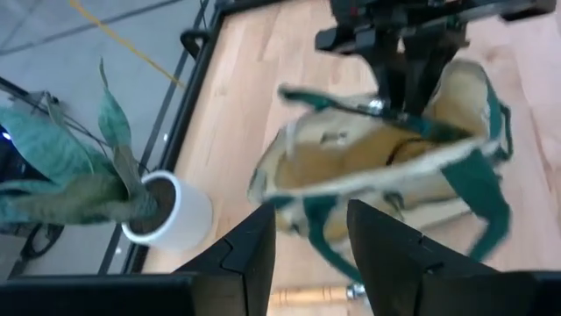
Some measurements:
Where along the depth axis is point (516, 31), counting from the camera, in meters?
0.361 meters.
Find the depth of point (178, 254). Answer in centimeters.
39.8 centimeters.
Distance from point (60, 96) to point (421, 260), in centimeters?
334.7 centimeters.
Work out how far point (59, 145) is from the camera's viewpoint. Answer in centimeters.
29.5 centimeters.
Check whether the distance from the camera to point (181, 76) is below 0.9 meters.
Nope.
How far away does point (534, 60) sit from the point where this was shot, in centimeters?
33.7 centimeters.
